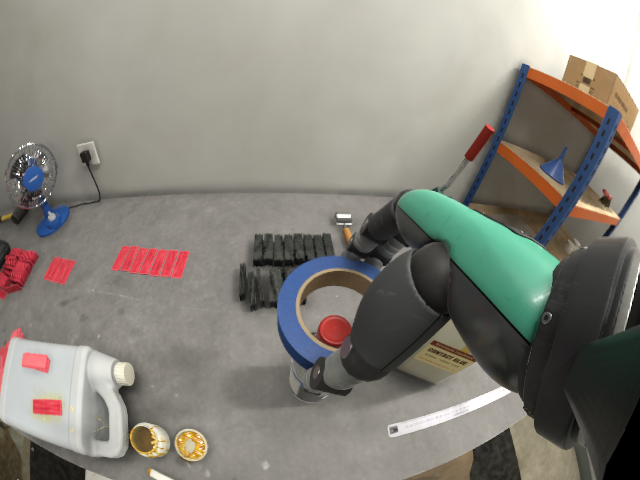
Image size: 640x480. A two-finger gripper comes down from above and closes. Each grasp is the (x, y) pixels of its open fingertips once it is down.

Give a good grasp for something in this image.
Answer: [[241, 311], [265, 298]]

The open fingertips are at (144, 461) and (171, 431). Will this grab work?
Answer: Yes

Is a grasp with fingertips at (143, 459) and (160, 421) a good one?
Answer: Yes

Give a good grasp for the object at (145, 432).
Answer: [[151, 418], [154, 462]]

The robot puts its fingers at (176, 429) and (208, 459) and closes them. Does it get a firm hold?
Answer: Yes

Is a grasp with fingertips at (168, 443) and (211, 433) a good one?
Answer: No

